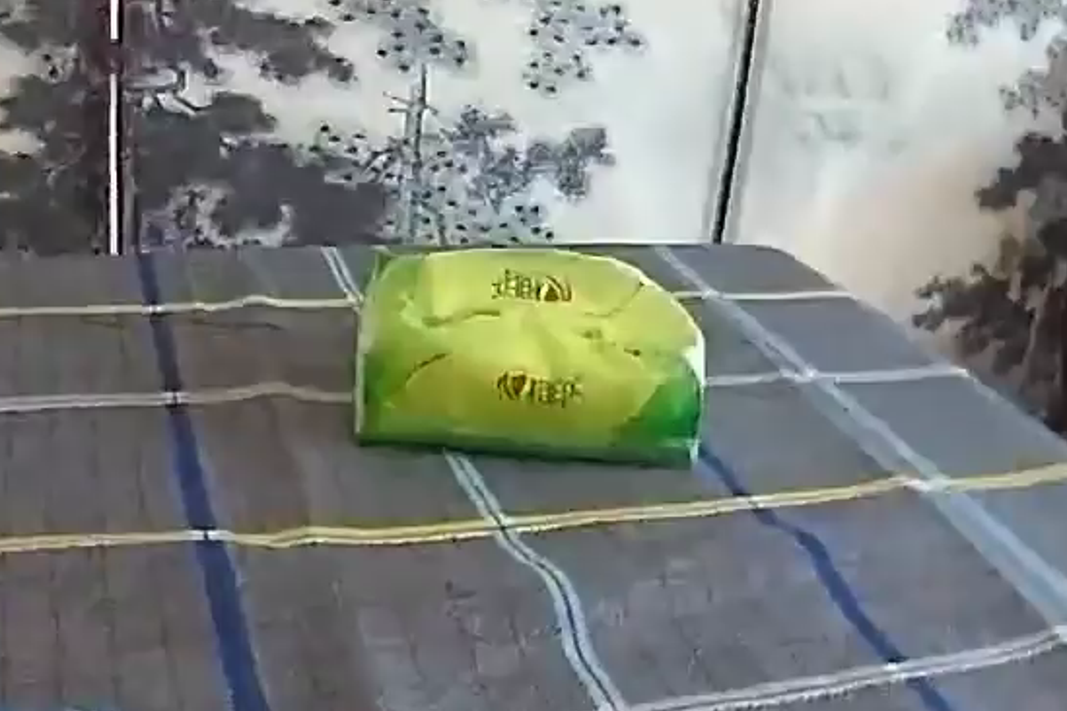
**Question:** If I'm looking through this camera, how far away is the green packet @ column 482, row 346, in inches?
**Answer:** Maybe 17.9 in.

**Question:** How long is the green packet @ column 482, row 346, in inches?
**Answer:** 5.3 in end to end.

